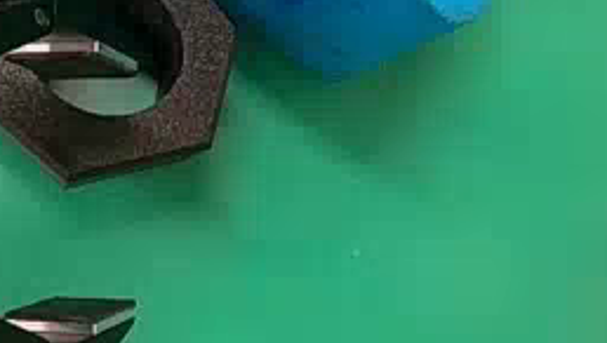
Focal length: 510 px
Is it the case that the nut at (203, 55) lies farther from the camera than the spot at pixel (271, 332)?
no
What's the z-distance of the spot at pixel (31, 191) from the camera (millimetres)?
about 212 millimetres
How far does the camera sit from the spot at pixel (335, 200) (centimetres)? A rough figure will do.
about 27 centimetres
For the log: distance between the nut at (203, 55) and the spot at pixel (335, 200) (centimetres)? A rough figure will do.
about 11 centimetres
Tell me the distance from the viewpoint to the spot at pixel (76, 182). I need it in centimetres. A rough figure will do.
about 18 centimetres
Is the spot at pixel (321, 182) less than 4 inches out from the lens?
no
